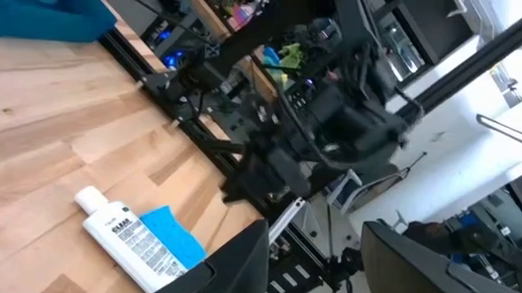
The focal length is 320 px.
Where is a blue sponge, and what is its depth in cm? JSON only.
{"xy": [174, 237], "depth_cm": 47.6}
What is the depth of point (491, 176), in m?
4.430
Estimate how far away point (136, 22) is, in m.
2.897
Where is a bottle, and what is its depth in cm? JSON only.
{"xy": [113, 225], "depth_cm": 38.4}
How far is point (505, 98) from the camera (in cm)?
429.4
